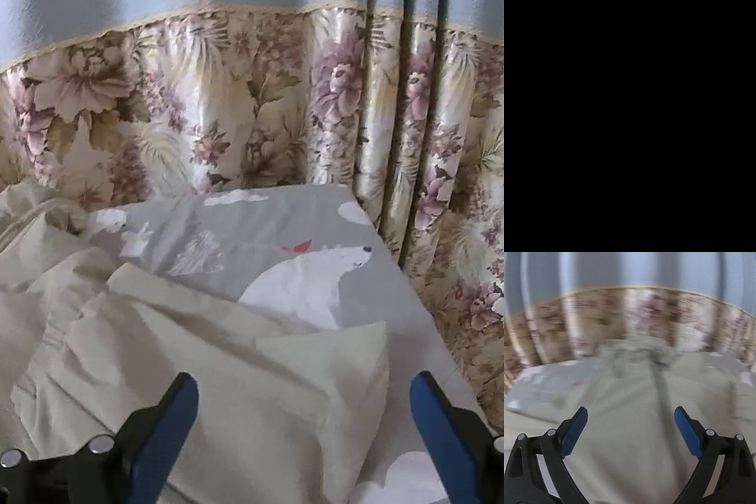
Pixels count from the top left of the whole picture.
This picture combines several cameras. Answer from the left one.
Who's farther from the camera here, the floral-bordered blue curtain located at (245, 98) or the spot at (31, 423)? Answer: the floral-bordered blue curtain located at (245, 98)
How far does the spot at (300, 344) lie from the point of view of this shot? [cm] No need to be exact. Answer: about 20 cm
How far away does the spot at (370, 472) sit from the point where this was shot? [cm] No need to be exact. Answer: about 16 cm
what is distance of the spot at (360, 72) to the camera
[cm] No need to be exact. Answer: about 38 cm
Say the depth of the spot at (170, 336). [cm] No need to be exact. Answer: about 22 cm
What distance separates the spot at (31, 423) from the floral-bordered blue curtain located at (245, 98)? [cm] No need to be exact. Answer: about 45 cm
